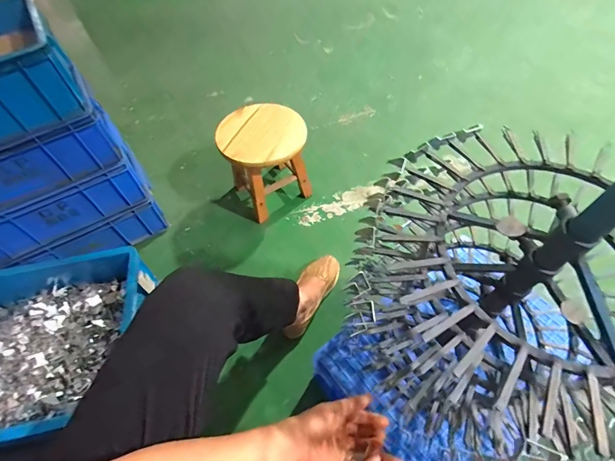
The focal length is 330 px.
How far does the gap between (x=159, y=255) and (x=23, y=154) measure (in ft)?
1.37

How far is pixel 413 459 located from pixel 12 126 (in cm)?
95.8

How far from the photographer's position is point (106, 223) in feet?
2.96

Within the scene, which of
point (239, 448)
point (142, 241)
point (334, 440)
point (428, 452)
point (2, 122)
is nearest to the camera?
point (239, 448)

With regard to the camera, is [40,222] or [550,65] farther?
[550,65]

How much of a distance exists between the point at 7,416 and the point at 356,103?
1.28 m

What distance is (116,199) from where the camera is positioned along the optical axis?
86.7 cm

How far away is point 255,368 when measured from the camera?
2.644 ft

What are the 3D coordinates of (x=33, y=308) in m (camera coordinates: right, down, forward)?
(-0.548, 0.156, 0.670)

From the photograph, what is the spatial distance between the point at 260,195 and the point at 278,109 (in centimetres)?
24.4

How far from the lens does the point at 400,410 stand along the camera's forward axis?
0.59 metres

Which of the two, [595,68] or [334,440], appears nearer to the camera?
[334,440]

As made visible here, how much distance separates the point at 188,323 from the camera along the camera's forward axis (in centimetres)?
43.2

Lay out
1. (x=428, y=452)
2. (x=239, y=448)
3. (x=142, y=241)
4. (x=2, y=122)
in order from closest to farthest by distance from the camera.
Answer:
(x=239, y=448) → (x=428, y=452) → (x=2, y=122) → (x=142, y=241)

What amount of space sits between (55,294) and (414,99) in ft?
4.18

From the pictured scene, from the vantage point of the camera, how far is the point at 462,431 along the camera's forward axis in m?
0.55

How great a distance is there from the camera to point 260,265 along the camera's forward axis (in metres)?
0.96

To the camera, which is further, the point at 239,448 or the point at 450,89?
the point at 450,89

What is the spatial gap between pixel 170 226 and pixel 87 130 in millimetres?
374

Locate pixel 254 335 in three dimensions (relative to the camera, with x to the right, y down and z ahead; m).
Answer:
(-0.091, 0.182, 0.580)

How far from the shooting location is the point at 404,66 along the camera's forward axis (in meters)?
1.43

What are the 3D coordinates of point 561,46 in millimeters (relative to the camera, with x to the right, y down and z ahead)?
(968, -702, 1273)

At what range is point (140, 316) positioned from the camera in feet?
1.40
